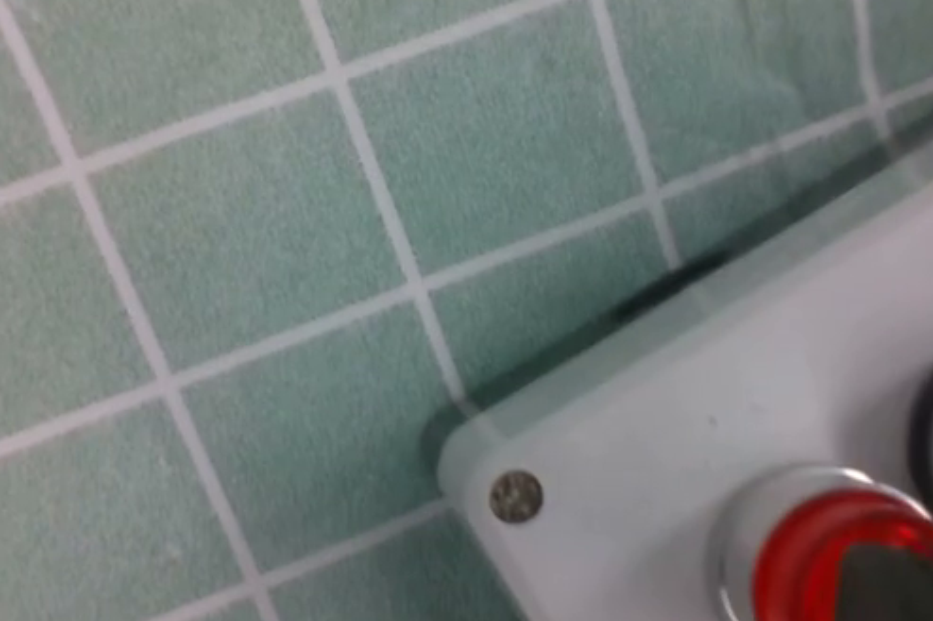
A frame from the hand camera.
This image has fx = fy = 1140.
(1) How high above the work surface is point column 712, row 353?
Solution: 2.5 inches
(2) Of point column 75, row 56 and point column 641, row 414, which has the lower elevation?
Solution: Point column 75, row 56
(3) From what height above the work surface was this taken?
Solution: 8.1 inches
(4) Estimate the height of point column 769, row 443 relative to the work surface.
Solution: 2.5 inches
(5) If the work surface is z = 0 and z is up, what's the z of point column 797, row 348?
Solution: 2.5 inches
